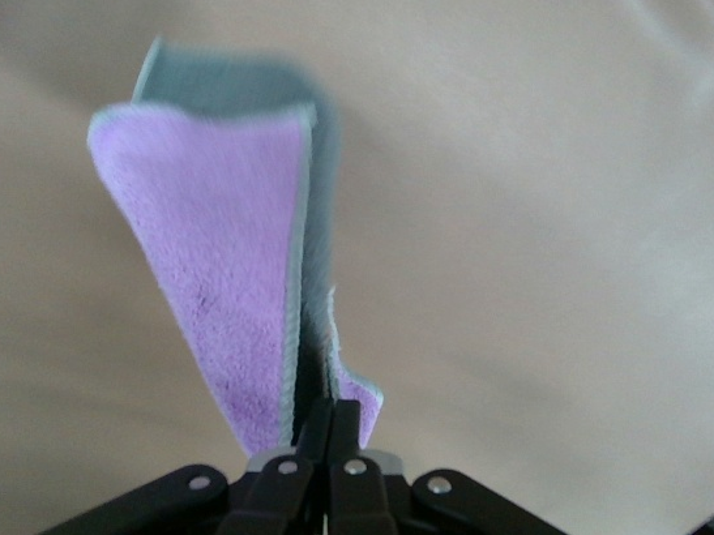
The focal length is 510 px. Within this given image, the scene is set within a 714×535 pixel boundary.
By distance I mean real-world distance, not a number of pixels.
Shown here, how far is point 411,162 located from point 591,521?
37.26 inches

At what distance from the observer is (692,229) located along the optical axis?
2.203 feet

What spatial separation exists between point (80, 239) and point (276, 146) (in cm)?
39.3

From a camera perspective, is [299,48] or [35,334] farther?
[35,334]

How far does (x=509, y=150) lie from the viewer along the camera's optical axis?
54.5 centimetres

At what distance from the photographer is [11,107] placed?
41.4cm

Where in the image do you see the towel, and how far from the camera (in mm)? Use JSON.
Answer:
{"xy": [226, 272], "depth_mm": 184}

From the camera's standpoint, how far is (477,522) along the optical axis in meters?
0.098

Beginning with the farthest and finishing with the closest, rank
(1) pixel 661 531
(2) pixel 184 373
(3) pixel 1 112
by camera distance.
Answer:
(1) pixel 661 531, (2) pixel 184 373, (3) pixel 1 112

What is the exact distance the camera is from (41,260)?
48.6cm

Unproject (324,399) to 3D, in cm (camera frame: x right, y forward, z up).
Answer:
(-1.0, 16.2, -4.2)

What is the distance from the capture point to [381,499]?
10.4cm

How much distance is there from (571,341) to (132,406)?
59.5 centimetres

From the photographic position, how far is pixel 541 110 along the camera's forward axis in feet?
1.731

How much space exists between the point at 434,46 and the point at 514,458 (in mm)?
691

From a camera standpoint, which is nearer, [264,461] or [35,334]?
[264,461]

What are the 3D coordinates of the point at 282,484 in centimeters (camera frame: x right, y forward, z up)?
(-1.6, 11.1, -4.7)

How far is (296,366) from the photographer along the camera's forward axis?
0.175 metres
